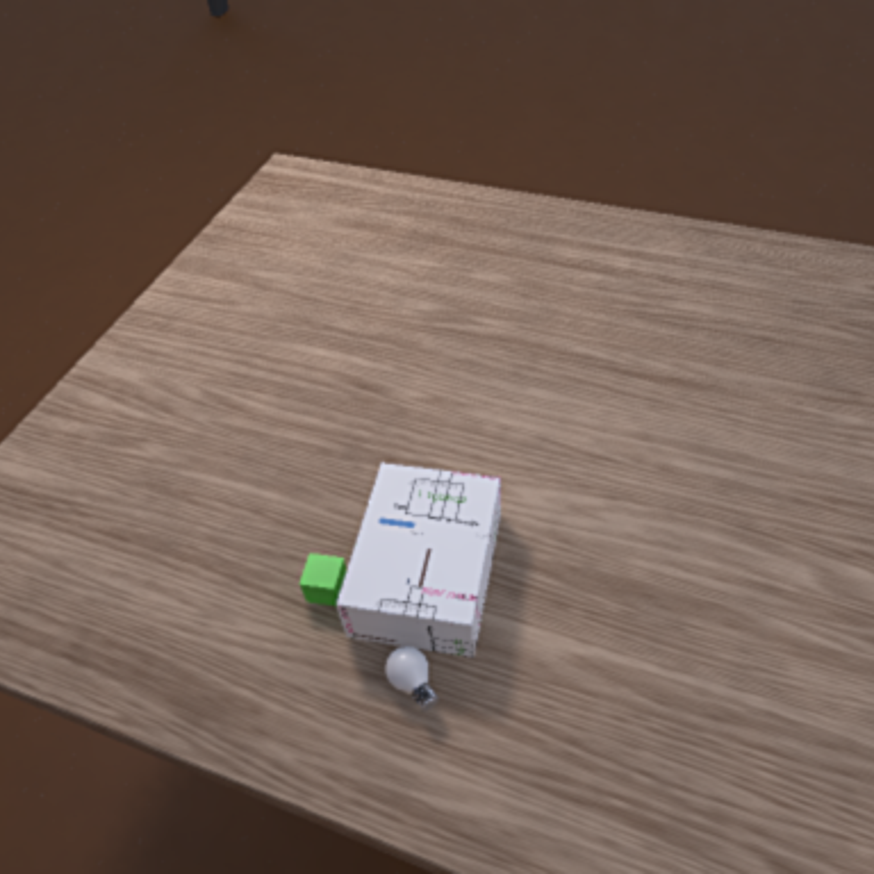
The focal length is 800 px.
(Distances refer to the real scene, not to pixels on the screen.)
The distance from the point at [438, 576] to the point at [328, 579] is 10.8 centimeters.
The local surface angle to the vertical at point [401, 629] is 0 degrees.
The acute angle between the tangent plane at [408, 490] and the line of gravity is 90 degrees.
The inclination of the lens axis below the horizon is 49 degrees.
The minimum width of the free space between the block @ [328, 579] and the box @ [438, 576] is 1.5 centimeters.
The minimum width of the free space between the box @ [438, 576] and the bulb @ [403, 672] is 1.0 centimeters.
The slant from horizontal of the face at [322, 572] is 0 degrees.
